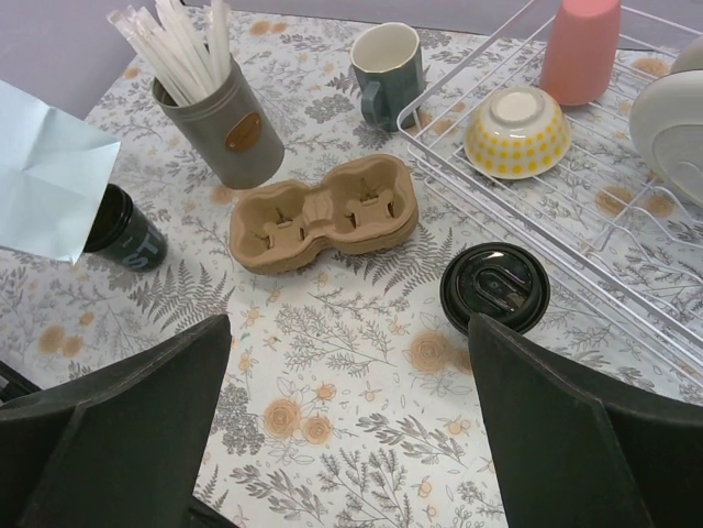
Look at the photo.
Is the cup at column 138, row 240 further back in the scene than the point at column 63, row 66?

no

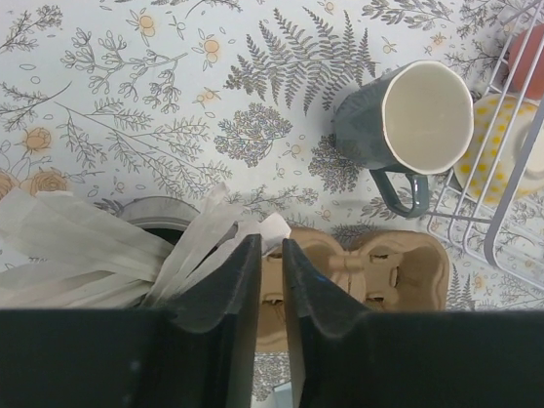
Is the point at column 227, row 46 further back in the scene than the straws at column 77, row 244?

yes

